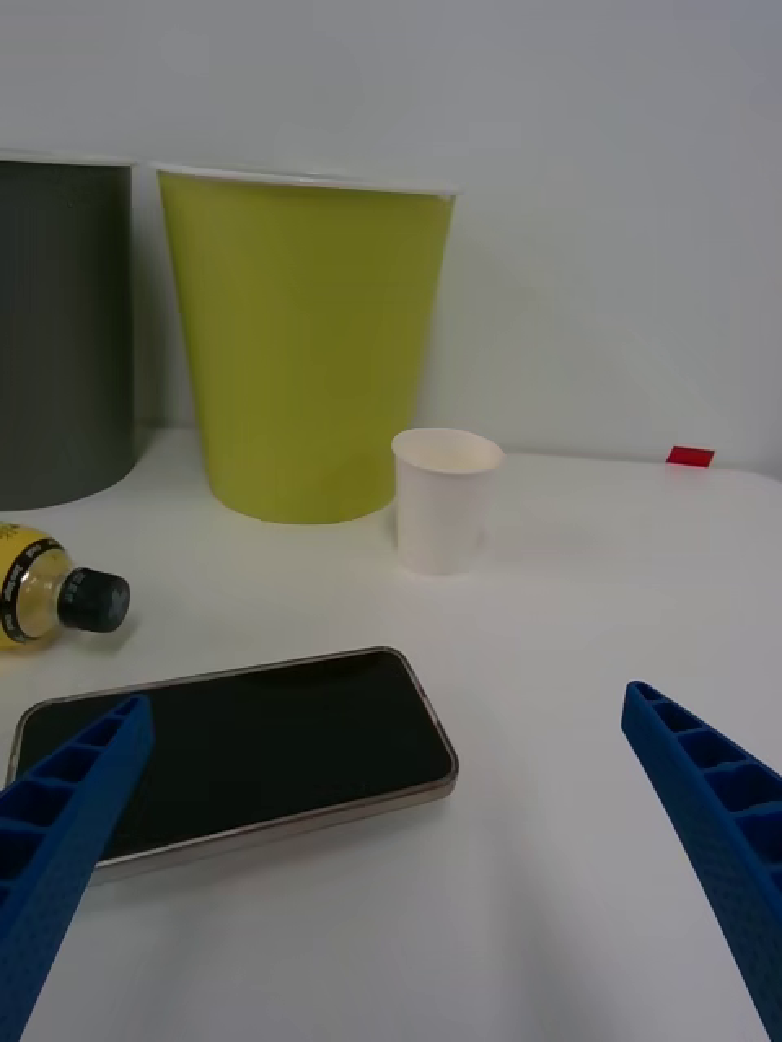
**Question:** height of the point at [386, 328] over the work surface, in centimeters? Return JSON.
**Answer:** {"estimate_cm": 14.5}

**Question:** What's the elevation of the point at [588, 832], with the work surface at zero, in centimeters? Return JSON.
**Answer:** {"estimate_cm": 0.0}

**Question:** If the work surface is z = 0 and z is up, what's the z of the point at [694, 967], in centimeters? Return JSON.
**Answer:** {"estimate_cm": 0.0}

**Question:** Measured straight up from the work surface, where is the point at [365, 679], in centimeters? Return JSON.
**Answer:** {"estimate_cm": 3.8}

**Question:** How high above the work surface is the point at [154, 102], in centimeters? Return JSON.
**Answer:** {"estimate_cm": 26.5}

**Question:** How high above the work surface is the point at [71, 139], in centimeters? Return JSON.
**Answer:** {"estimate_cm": 23.5}

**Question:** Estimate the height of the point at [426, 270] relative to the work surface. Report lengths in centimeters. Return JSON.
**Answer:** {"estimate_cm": 18.0}

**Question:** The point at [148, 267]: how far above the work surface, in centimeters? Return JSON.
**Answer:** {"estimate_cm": 14.6}

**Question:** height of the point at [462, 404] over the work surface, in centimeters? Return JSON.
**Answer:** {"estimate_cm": 4.2}

